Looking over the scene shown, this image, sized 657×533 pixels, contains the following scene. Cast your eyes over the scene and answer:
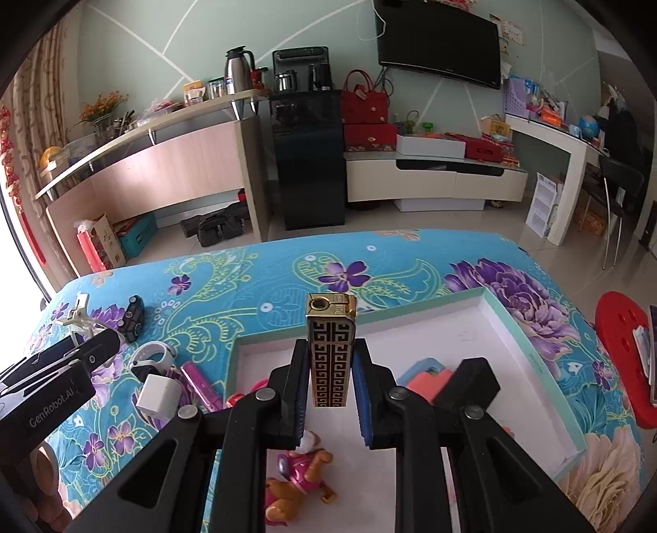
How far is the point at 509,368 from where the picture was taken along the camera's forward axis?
0.669 ft

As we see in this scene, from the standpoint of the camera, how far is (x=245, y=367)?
0.787 feet

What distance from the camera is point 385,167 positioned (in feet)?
3.846

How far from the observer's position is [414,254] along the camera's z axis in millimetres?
356

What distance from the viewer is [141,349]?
23.8 cm

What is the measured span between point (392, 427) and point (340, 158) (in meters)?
1.223

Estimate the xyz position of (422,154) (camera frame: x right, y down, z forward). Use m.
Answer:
(0.526, -0.708, 1.194)

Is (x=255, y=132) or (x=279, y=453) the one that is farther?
(x=255, y=132)

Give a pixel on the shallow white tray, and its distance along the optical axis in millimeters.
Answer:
[506,347], 224 millimeters

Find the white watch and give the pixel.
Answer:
(154, 359)

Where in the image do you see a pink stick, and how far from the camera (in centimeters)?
[201, 383], 22.1 centimeters

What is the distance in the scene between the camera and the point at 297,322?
28.5cm

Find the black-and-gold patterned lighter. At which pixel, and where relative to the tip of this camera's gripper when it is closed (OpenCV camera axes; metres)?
[331,353], offset (0.001, -0.006, -0.024)

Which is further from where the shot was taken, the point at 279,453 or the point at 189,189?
the point at 189,189

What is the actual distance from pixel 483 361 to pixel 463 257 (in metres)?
0.216

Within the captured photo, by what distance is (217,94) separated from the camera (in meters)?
0.860

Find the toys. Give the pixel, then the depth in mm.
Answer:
(298,480), 136 mm

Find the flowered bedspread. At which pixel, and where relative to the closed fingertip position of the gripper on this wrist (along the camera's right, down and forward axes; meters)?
(411, 263), offset (0.118, -0.064, 0.215)

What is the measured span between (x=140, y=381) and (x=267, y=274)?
22.8 cm

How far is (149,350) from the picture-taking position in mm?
247

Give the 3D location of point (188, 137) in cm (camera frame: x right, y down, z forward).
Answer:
(-75.2, -78.5, 104.8)

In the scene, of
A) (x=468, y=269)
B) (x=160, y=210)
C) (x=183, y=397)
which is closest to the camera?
(x=183, y=397)

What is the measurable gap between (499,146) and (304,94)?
1335 mm
